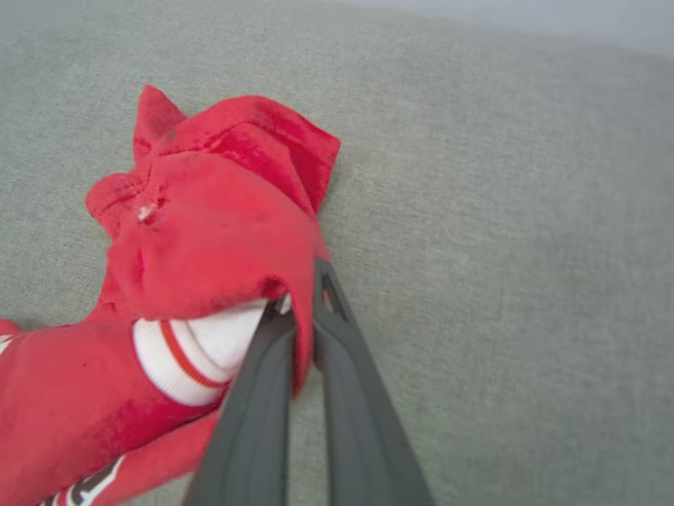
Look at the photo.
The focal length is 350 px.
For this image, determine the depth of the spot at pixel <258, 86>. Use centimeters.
24.6
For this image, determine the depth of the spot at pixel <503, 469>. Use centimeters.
16.2
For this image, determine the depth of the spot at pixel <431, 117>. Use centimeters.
23.5
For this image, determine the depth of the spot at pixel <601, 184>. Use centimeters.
21.9
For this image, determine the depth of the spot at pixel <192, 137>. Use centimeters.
17.0
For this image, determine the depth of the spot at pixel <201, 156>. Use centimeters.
14.0
